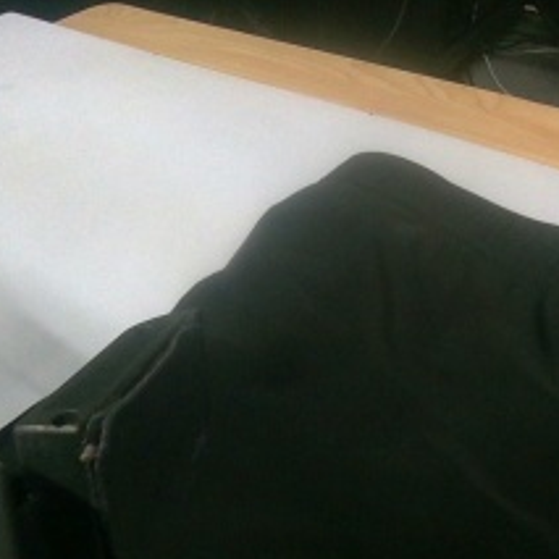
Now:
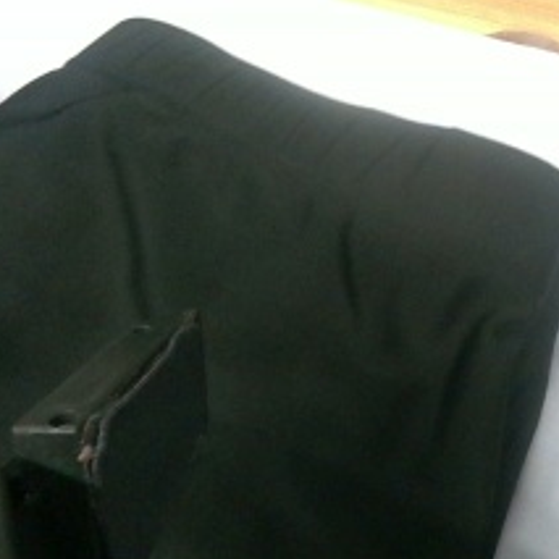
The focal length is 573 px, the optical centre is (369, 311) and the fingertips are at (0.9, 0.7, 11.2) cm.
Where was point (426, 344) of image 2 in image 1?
out of view
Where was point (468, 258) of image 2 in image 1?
out of view
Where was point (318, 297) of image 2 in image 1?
[521, 349]
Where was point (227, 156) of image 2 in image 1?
[454, 247]
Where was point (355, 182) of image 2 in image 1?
[547, 271]
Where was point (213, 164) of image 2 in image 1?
[445, 252]
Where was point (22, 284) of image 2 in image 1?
[304, 329]
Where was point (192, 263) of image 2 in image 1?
[430, 321]
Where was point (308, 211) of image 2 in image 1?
[512, 288]
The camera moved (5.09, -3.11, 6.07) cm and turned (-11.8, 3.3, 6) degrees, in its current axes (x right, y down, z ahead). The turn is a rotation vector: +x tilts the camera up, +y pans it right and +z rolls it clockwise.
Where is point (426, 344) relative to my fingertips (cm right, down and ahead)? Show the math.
Same point in image 1: out of view, so can't triangulate
Estimated depth ≈ 13.6 cm
Right of the camera = (x - centre x) × depth / focal length = (426 - 369) × 13.6 / 573 = 1.4 cm
Down from the camera = (y - centre y) × depth / focal length = (344 - 311) × 13.6 / 573 = 0.8 cm
From the fingertips = (right, down, depth) - fingertips = (1.4, 0.8, 13.6) - (0.9, 0.7, 11.2) = (0.5, 0.1, 2.4) cm
Is that point where the fingertips would close? no
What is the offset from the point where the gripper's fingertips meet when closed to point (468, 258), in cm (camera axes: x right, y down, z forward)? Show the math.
Same point in image 1: out of view, so can't triangulate
Estimated depth ≈ 14.2 cm
Right of the camera = (x - centre x) × depth / focal length = (468 - 369) × 14.2 / 573 = 2.5 cm
Down from the camera = (y - centre y) × depth / focal length = (258 - 311) × 14.2 / 573 = -1.3 cm
From the fingertips = (right, down, depth) - fingertips = (2.5, -1.3, 14.2) - (0.9, 0.7, 11.2) = (1.6, -2.0, 3.0) cm
Is that point where the fingertips would close? no
